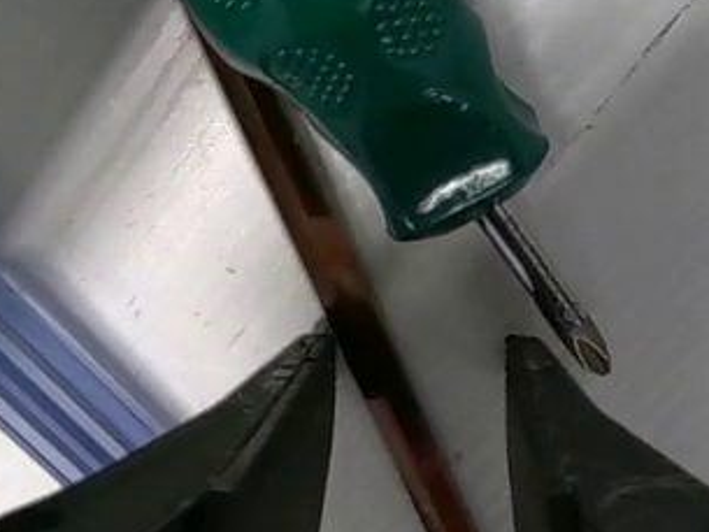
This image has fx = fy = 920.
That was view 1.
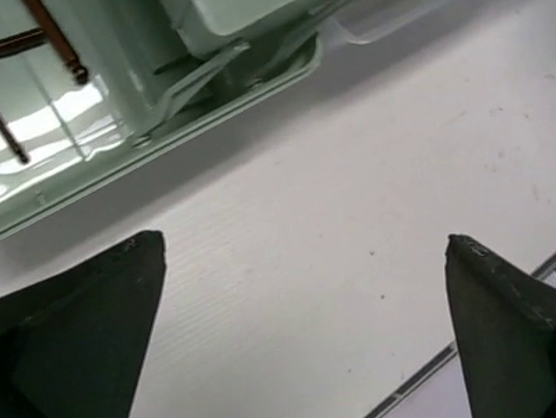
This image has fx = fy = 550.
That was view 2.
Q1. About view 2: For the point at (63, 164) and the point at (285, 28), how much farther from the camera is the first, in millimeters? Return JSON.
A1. {"value_mm": 63}

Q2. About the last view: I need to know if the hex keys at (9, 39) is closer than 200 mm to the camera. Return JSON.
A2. {"value": false}

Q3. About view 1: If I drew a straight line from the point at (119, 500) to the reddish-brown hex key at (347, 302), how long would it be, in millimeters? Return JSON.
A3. {"value_mm": 69}

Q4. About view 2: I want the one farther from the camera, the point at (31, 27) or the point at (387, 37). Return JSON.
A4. {"value": "point at (387, 37)"}

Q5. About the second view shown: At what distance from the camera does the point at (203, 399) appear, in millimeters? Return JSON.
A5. {"value_mm": 372}

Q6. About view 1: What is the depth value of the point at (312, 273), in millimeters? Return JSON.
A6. {"value_mm": 147}

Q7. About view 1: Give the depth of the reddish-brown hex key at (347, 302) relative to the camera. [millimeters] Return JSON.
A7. {"value_mm": 147}

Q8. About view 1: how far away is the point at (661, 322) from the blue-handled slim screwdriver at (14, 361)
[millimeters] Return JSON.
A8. {"value_mm": 103}

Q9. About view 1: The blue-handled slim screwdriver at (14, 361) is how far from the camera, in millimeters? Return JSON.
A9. {"value_mm": 148}

